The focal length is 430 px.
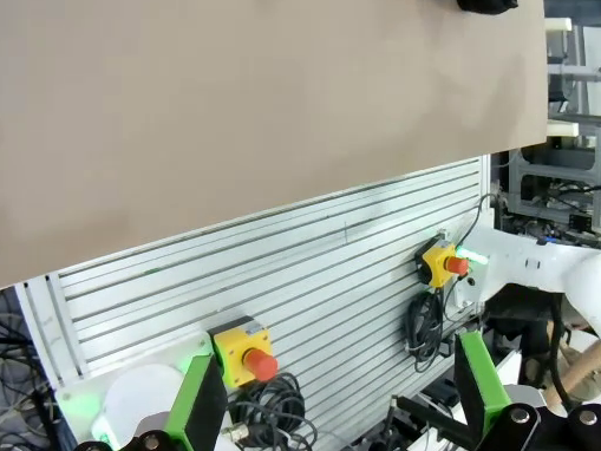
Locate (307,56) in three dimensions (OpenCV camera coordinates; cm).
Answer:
(0.6, -19.5, 46.8)

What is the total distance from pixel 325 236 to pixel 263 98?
0.331 m

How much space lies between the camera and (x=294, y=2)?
440 millimetres

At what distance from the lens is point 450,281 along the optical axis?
3.178 ft

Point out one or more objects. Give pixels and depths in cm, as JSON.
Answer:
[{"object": "yellow stop button", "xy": [245, 357], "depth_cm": 58.4}]

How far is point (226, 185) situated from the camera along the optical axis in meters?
0.438

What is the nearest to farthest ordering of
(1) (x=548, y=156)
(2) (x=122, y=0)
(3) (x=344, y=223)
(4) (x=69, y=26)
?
1. (4) (x=69, y=26)
2. (2) (x=122, y=0)
3. (3) (x=344, y=223)
4. (1) (x=548, y=156)

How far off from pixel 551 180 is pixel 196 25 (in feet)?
9.118

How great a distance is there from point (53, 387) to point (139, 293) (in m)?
0.180

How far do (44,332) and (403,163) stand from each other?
542 mm

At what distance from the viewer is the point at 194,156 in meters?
0.408

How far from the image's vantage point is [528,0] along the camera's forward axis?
0.798m

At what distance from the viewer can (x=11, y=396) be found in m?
1.039

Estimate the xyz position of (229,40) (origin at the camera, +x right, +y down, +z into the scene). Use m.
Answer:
(-0.074, -0.187, 0.405)

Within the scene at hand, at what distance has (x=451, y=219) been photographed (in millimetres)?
959

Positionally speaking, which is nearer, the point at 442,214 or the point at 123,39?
the point at 123,39

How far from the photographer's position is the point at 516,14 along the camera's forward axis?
0.767 m

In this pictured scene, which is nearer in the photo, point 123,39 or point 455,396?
point 123,39
